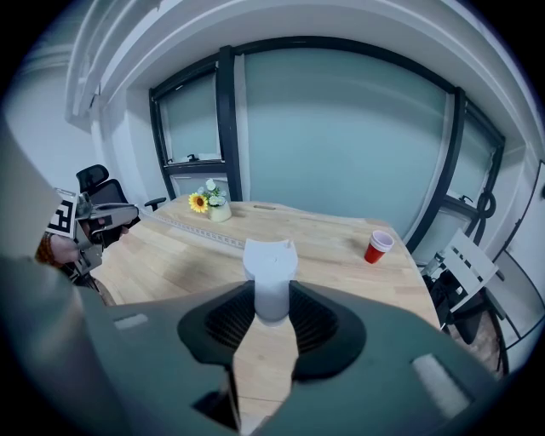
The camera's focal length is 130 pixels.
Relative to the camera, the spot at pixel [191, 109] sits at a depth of 77.1 cm.
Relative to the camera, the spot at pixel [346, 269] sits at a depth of 35.4 cm.
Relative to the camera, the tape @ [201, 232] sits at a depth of 50.2 cm.
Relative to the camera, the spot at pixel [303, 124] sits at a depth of 70.2 cm.
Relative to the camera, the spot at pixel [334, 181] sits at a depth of 84.6 cm.
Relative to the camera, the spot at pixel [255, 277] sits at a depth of 11.2 cm.
